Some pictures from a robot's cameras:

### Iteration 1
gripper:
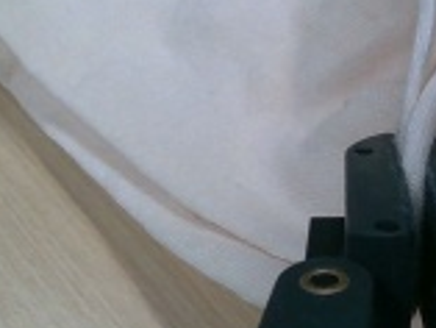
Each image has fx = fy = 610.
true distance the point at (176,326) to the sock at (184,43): 2.8 in.
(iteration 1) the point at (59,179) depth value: 6.6 in.

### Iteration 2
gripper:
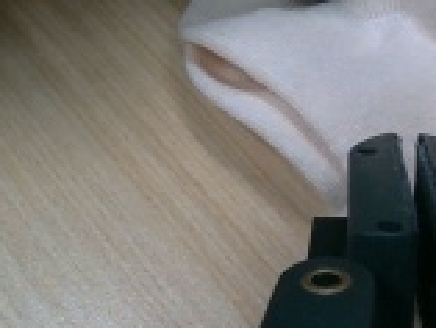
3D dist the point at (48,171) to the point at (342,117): 2.6 in.

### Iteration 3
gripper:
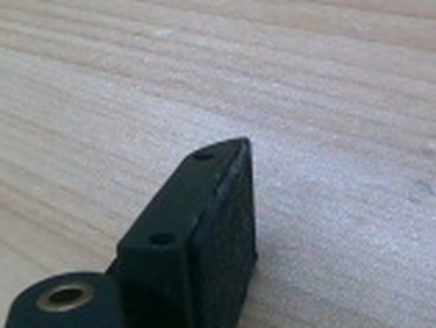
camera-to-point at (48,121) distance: 5.2 in.
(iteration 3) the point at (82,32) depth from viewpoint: 5.6 in.
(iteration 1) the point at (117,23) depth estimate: 6.8 in.
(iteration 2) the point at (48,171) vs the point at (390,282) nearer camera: The point at (390,282).
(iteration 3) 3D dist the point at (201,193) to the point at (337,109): 2.0 in.
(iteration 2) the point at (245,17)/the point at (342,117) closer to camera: The point at (342,117).
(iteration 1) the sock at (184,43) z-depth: 6.4 in.
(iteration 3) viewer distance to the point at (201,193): 3.1 in.
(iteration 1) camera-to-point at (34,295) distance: 6.0 in.
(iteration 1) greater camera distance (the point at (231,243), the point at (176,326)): The point at (176,326).
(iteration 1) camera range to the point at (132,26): 6.8 in.
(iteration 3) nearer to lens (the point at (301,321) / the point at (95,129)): The point at (301,321).
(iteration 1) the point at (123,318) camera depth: 5.6 in.
